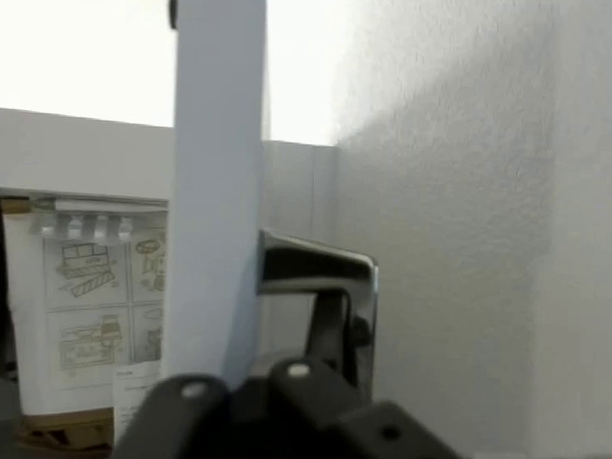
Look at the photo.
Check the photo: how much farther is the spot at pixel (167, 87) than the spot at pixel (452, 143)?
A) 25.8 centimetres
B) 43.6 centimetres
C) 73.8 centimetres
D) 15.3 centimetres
B
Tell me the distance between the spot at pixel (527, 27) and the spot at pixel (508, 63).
2.2 centimetres
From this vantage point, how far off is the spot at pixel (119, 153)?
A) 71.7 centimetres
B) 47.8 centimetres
B
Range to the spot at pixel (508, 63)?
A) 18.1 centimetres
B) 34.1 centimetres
B
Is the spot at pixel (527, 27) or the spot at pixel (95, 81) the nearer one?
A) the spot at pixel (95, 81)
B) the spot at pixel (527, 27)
B
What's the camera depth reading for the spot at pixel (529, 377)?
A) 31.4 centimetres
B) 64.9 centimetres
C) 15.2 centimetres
A
